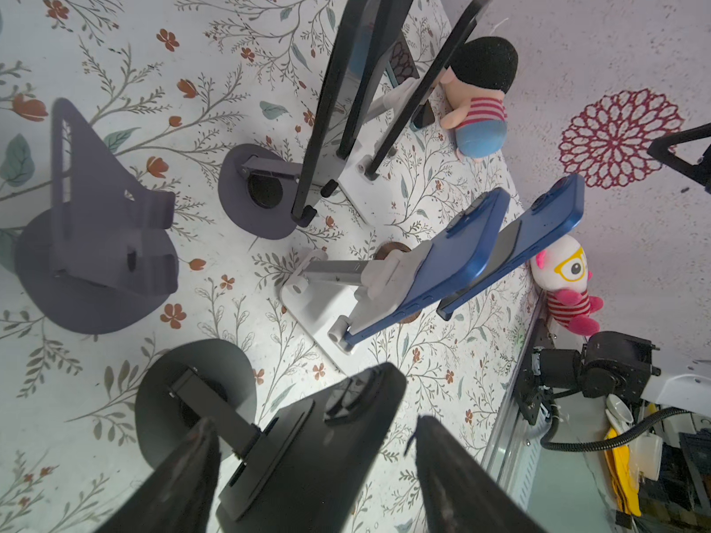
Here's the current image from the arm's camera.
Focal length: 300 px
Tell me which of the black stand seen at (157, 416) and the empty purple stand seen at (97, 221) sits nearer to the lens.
The empty purple stand
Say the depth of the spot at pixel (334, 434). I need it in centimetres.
About 9.8 centimetres
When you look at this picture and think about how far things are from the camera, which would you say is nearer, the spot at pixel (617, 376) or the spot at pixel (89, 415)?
The spot at pixel (89, 415)
